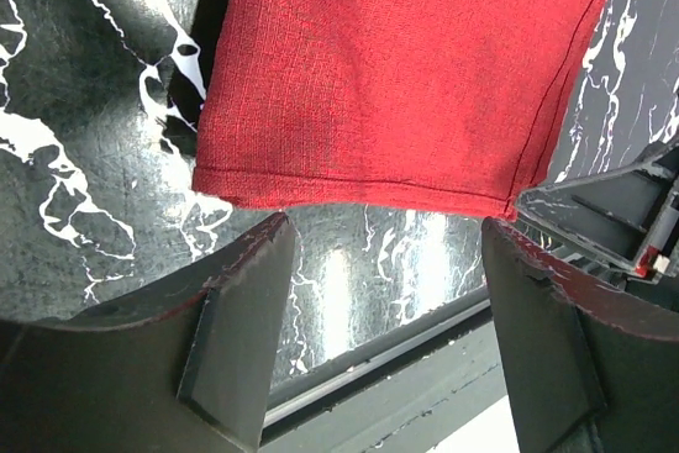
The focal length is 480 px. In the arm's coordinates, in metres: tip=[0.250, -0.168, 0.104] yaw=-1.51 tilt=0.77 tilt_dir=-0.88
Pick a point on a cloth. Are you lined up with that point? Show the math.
Cloth: pixel (417, 1)
Where the gripper would land if it went straight down: (294, 154)
Offset right in the picture: about 0.080 m
Offset up in the picture: about 0.052 m
Picture right, in the arm's axes = (cos(yaw), sin(yaw)) = (cos(-1.51), sin(-1.51)) = (0.061, -0.998)
Picture up, in the arm's axes = (-sin(yaw), cos(yaw)) = (0.998, 0.061)
Move = offset right * picture right + offset up * picture up = 0.080 * (0.061, -0.998) + 0.052 * (0.998, 0.061) = (0.057, -0.077) m
New position = tip + move = (0.250, -0.168) + (0.057, -0.077) = (0.307, -0.245) m
Length of the move = sqrt(0.057^2 + (-0.077)^2) = 0.096 m
Lined up (within 0.02 m)? 0.096 >= 0.02, so no
